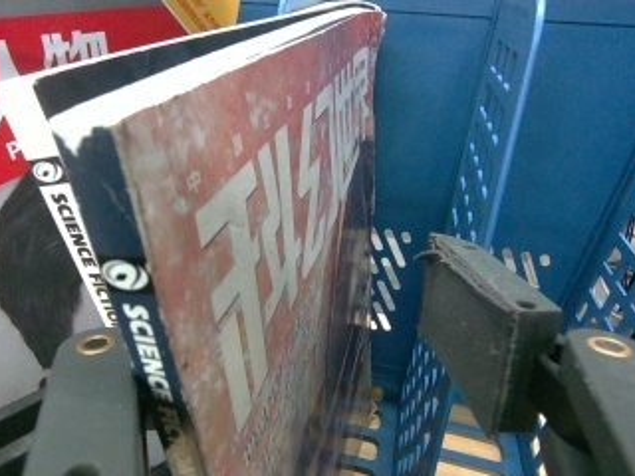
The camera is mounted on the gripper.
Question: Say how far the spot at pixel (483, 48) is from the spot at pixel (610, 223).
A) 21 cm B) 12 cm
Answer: B

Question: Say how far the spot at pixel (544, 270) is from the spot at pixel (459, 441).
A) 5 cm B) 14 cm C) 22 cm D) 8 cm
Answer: B

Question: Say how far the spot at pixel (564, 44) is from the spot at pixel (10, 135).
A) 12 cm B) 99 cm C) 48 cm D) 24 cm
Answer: D

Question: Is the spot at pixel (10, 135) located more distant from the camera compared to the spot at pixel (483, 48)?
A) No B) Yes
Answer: A

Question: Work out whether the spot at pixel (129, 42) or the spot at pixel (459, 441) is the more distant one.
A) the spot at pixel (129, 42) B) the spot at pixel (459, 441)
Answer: B

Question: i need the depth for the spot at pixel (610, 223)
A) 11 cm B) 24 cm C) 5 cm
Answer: B

